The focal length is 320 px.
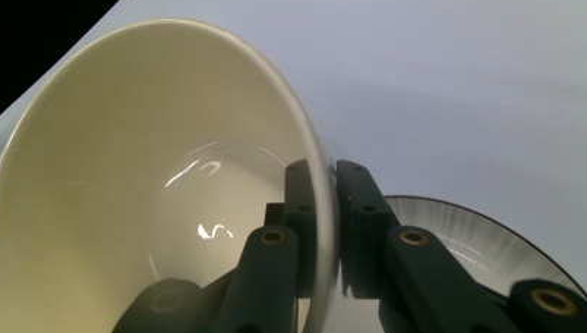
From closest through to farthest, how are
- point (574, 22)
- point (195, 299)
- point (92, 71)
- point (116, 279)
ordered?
point (195, 299), point (92, 71), point (116, 279), point (574, 22)

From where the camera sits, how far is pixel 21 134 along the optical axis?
149mm

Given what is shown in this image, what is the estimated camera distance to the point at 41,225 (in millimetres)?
164

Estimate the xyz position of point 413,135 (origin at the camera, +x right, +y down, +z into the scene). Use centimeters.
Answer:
(8.9, -2.3, 23.6)

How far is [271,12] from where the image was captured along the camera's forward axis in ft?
1.25

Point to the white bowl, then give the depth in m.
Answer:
(469, 239), 0.173 m

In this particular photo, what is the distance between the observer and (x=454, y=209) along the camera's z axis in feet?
0.57

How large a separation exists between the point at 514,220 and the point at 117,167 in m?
0.23

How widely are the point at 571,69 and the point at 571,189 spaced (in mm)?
93

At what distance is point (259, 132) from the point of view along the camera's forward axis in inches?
6.18

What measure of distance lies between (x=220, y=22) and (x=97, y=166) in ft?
0.99

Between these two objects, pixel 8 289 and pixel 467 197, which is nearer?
pixel 8 289

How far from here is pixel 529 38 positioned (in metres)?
0.24

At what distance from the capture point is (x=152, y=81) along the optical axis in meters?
0.16

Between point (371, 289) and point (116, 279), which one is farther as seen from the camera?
point (116, 279)

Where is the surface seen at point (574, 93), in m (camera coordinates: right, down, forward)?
(0.187, -0.049, 0.209)

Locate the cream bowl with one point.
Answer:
(154,195)

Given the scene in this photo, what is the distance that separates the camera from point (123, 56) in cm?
13.9

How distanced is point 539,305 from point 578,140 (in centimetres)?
20.0
